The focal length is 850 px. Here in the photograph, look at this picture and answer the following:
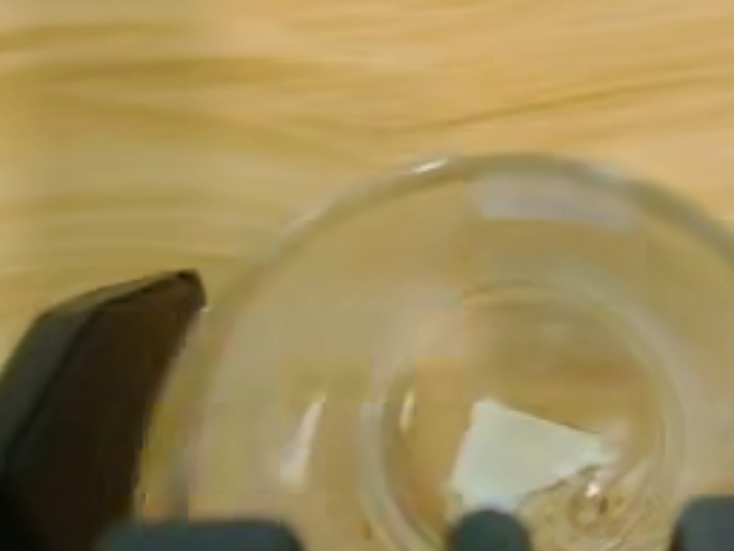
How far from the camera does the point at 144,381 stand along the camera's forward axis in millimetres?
114

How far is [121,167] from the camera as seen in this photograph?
183 mm

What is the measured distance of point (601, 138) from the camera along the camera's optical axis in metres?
0.161

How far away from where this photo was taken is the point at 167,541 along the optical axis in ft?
0.182

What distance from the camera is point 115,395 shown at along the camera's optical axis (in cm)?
10.7

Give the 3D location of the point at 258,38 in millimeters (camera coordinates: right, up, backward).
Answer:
(-21, 47, -178)

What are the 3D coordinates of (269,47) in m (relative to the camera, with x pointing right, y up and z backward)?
(-0.019, 0.046, -0.177)

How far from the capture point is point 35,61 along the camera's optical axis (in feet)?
0.617

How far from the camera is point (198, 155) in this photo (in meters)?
0.179

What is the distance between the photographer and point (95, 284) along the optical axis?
0.183 m

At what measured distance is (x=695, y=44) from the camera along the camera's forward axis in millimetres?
158

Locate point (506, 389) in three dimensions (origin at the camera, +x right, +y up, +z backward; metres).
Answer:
(0.023, -0.019, -0.136)

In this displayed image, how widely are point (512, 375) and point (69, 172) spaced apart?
0.104 m
